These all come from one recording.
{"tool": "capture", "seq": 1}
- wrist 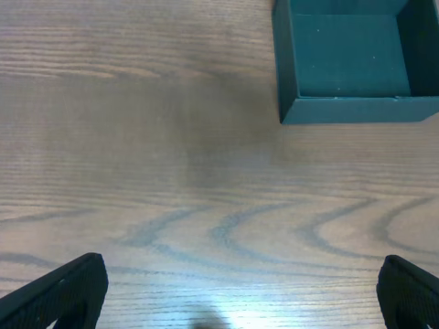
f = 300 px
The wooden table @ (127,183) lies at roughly 38 cm from the camera.
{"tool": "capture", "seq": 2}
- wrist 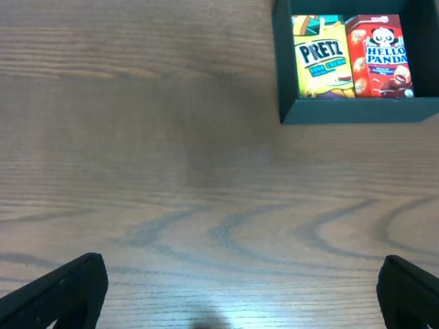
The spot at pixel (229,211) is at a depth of 37 cm.
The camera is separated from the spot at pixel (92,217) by 37 cm.
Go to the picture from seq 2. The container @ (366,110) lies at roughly 35 cm from the camera.
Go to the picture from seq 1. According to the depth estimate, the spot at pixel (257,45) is 43 cm from the camera.
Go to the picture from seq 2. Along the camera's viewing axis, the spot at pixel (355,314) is 34 cm out.
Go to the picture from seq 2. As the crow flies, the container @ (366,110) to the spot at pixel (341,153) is 7 cm.
